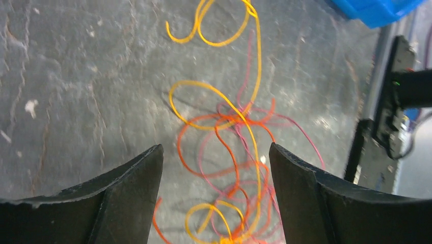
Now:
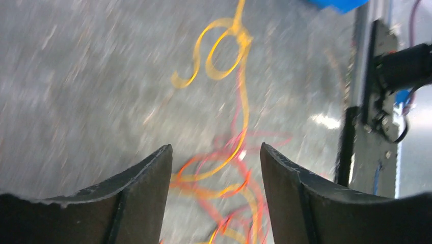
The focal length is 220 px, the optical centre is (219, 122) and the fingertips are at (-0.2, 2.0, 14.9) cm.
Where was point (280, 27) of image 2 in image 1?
[312, 34]
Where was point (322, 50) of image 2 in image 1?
[346, 61]
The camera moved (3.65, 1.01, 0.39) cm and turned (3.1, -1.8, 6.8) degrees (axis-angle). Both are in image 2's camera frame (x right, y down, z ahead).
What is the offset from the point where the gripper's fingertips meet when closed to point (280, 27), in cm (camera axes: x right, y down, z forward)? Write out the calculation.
Same point in image 1: (312, 34)
Lens distortion: small
With the camera's turn undone = (312, 34) rotated by (-3.1, 1.8, -6.8) degrees = (308, 36)
Shift in x = 308 − 280 = 28 px
Pixels from centre = 308 − 219 = 89 px
Depth = (focal length × move right − pixels from centre × move ahead) / shift = (220 × 3.65 − 89 × 0.39) / 28 = (803 − 34.71) / 28 = 768.29 / 28 = 27.4 cm
Right of the camera = (x − centre x) × depth / focal length = (280 − 219) × 27.4 / 220 = 7.6 cm
Down from the camera = (y − centre y) × depth / focal length = (27 − 122) × 27.4 / 220 = -11.8 cm
Offset = (right, down, depth) − fingertips = (7.6, -11.8, 27.4) − (-0.2, 2.0, 14.9) = (7.8, -13.8, 12.5) cm
Between the fingers? no
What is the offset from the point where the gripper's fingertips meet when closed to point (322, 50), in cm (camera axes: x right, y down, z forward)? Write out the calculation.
Same point in image 1: (346, 61)
Lens distortion: small
With the camera's turn undone = (346, 61) rotated by (-3.1, 1.8, -6.8) degrees = (346, 58)
Shift in x = 346 − 322 = 24 px
Pixels from centre = 346 − 219 = 127 px
Depth = (focal length × move right − pixels from centre × move ahead) / shift = (220 × 3.65 − 127 × 0.39) / 24 = (803 − 49.53) / 24 = 753.47 / 24 = 31.4 cm
Right of the camera ≈ 14.9 cm
Down from the camera ≈ -10.4 cm
Offset = (right, down, depth) − fingertips = (14.9, -10.4, 31.4) − (-0.2, 2.0, 14.9) = (15.1, -12.4, 16.5) cm
Between the fingers? no
